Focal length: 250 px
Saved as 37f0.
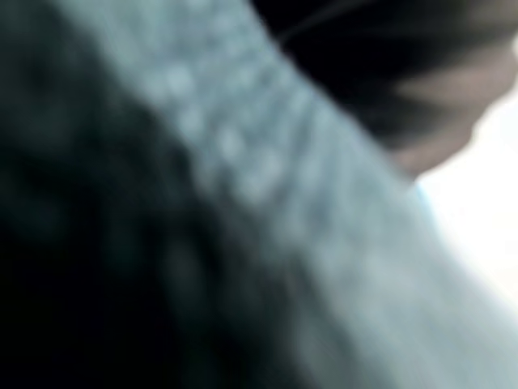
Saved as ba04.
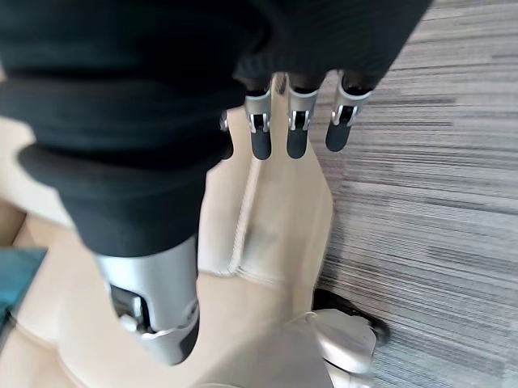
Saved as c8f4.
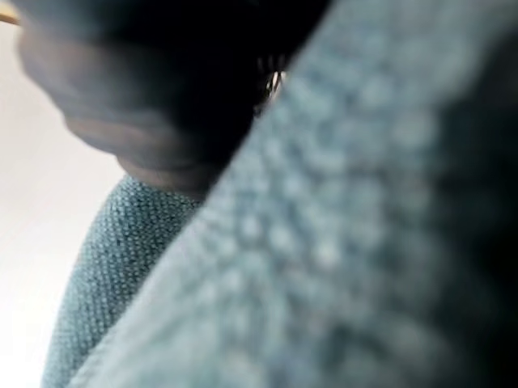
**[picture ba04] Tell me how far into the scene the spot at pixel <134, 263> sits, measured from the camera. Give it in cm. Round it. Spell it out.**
six centimetres

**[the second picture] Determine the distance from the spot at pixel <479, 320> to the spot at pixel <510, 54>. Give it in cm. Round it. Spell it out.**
sixty-three centimetres

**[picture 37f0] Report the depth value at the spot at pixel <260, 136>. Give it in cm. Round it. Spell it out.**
four centimetres

